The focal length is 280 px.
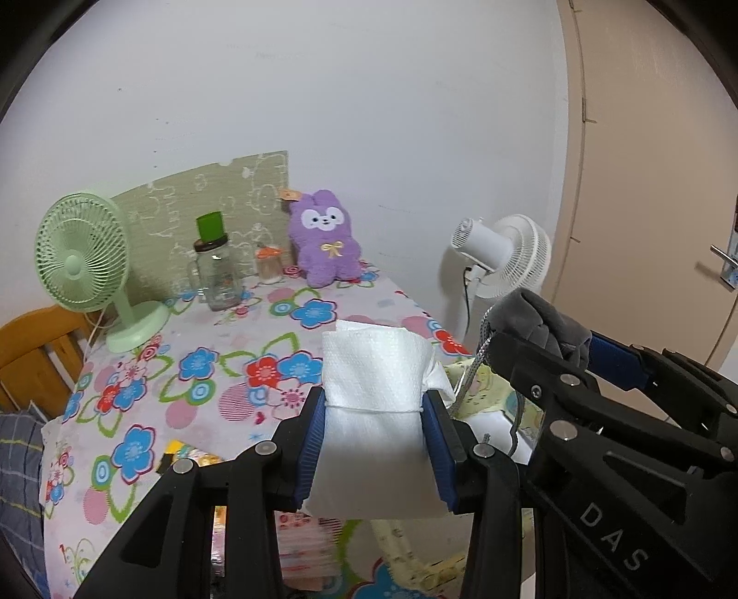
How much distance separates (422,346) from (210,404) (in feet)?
1.06

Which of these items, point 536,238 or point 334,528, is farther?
point 536,238

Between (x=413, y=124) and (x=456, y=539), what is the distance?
0.80 m

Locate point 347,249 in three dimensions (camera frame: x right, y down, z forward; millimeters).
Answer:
(-50, -148, 567)

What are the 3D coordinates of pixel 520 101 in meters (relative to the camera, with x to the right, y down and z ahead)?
(0.505, -0.747, 0.640)

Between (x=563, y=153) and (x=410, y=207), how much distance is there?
746 millimetres

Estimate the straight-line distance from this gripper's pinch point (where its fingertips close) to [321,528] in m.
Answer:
0.17

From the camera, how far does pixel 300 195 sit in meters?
0.57

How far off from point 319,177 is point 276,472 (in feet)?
2.12

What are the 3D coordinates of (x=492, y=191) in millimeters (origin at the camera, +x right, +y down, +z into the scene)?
(396, -427, 800)

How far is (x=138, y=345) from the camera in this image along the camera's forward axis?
409mm

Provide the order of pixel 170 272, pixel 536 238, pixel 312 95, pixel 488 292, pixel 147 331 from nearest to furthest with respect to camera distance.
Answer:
pixel 147 331 < pixel 312 95 < pixel 170 272 < pixel 536 238 < pixel 488 292

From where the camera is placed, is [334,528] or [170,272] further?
[170,272]

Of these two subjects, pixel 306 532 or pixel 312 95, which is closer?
pixel 306 532

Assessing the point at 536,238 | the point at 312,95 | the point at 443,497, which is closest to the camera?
the point at 443,497

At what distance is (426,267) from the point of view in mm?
855

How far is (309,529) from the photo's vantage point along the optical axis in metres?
0.20

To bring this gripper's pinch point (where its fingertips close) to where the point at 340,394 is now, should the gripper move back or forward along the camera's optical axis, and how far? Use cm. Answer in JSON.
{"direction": "back", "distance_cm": 2.4}

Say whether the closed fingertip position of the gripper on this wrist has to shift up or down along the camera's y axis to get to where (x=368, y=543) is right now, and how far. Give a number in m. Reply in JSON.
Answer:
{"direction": "down", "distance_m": 0.158}

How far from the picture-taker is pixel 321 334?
43.9 centimetres

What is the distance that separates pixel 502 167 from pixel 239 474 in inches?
39.56

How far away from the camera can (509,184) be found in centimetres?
81.0

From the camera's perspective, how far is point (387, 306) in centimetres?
50.7

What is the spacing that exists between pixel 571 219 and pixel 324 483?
122.8 centimetres

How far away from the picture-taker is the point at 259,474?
2.43 inches

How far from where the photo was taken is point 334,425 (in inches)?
4.15

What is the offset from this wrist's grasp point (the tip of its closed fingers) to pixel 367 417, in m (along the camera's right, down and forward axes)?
(-0.001, 0.001, -0.029)
